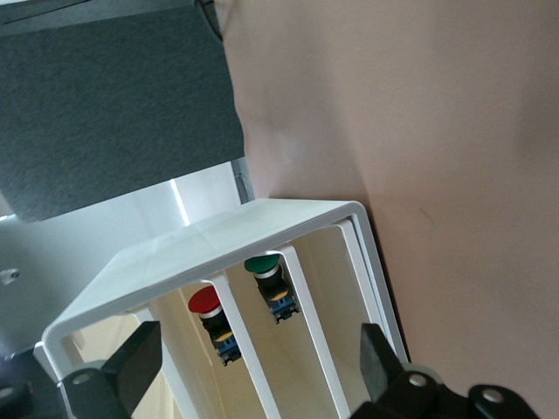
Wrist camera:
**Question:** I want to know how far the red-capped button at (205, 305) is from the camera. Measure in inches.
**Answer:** 13.1 in

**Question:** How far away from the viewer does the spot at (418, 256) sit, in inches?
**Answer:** 11.3 in

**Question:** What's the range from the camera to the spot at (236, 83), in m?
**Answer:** 0.613 m

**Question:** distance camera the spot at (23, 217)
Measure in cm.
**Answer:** 236.6 cm

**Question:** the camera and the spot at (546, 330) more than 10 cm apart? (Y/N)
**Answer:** Y

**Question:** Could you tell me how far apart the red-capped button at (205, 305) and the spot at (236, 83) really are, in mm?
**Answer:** 430 mm

